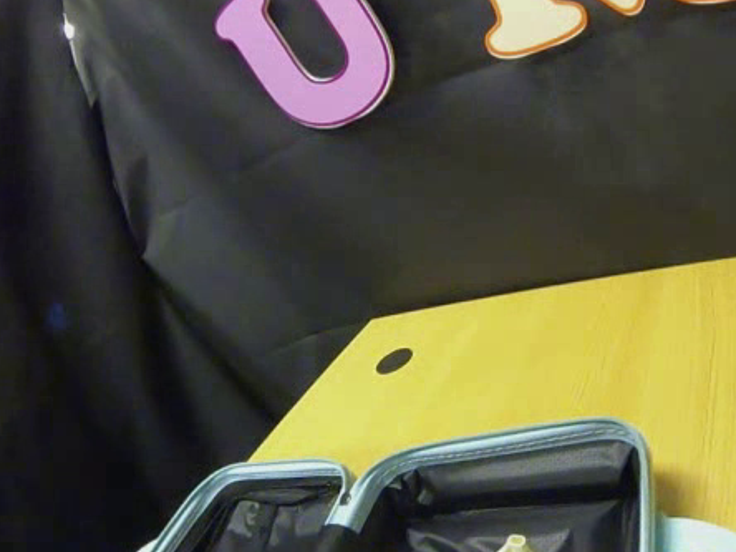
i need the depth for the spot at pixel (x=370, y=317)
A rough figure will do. 37 inches.
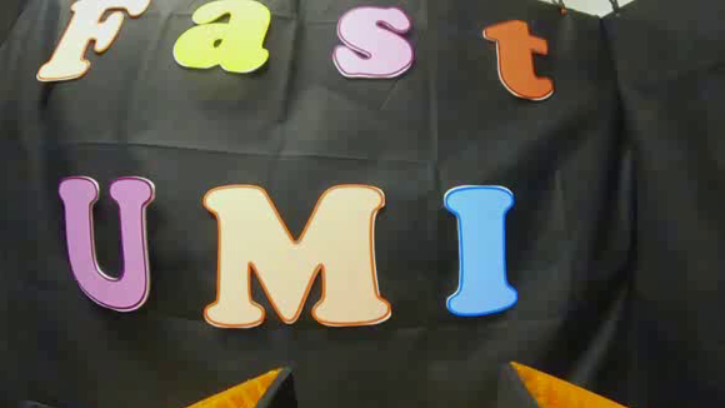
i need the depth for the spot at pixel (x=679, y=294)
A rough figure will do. 27 inches.
